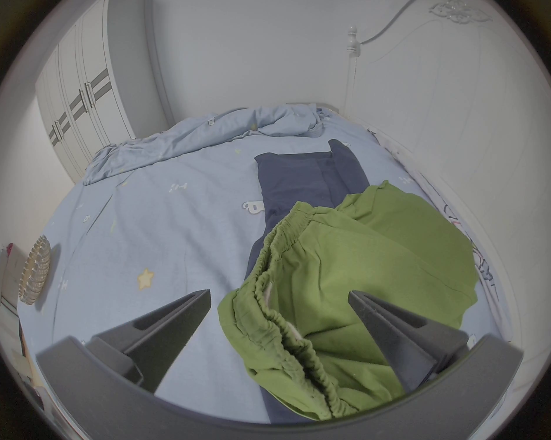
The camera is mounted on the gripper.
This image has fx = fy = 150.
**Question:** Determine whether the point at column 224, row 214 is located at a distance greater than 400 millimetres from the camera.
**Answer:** No.

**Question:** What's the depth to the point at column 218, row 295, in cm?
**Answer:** About 17.3 centimetres from the camera.

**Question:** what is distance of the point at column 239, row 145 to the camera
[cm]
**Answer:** Roughly 48.3 centimetres.

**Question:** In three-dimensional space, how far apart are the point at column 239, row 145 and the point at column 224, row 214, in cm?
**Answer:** Straight line: 32.8 centimetres.

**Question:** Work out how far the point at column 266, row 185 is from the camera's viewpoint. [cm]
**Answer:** 29.3 centimetres.

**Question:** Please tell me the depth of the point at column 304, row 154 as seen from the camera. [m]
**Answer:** Somewhere near 0.392 metres.

